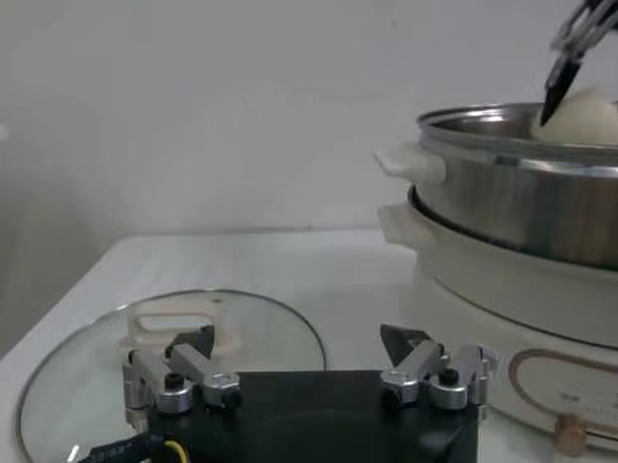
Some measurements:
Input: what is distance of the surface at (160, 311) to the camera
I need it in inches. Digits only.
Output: 14.6
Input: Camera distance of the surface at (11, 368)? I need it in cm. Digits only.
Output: 39.6
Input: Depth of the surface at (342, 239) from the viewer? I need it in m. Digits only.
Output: 0.700
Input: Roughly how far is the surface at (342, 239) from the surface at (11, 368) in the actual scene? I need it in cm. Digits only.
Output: 48.7
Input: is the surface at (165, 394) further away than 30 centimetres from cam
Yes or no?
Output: no
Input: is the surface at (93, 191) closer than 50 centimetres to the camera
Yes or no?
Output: no
